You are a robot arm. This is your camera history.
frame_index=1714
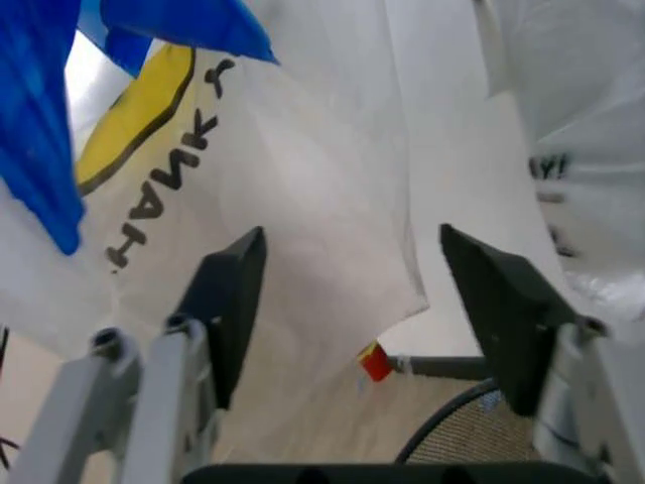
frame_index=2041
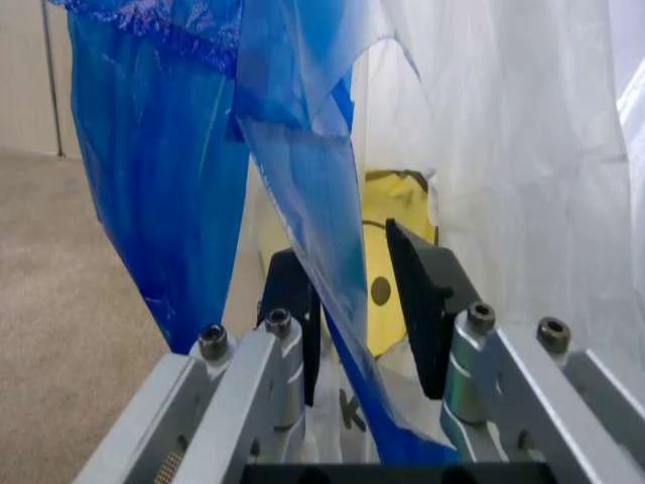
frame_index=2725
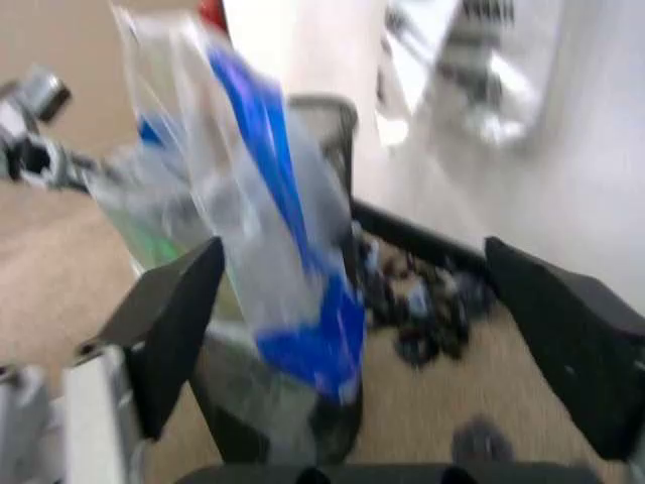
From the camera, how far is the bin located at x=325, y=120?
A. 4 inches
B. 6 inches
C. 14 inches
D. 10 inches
C
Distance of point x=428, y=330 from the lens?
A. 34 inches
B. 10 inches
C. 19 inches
C
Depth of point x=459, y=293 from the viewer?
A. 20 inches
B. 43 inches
A
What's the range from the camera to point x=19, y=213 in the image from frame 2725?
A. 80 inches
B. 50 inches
B
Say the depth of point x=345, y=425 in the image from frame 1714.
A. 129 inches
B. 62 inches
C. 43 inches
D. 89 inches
C
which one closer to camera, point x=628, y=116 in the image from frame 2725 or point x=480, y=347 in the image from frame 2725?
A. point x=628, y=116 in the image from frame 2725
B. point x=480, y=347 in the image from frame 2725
A
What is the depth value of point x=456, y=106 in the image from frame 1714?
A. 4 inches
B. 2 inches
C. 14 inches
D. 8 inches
C
